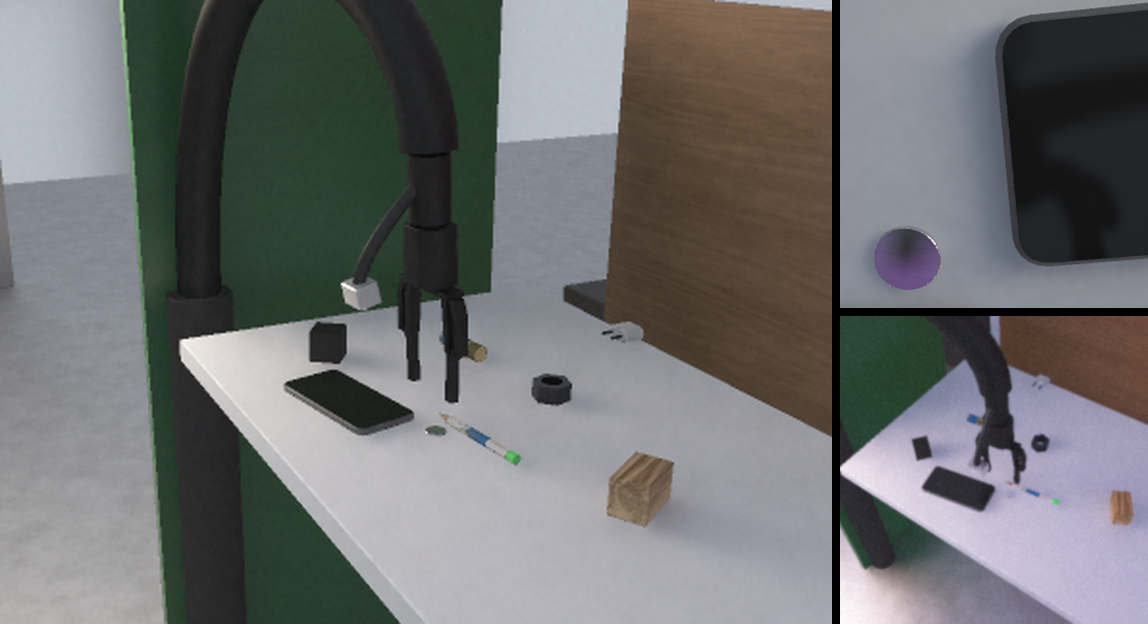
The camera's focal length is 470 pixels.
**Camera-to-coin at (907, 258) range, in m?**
0.151 m

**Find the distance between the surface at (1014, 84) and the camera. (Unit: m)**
0.132 m

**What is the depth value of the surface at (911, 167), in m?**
0.146 m

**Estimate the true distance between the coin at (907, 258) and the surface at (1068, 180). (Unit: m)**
0.058 m

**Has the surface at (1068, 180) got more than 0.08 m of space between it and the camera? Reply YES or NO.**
YES

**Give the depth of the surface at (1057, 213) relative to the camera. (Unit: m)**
0.140 m

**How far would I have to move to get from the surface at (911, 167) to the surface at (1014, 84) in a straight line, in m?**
0.042 m

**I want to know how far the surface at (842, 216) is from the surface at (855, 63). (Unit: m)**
0.049 m

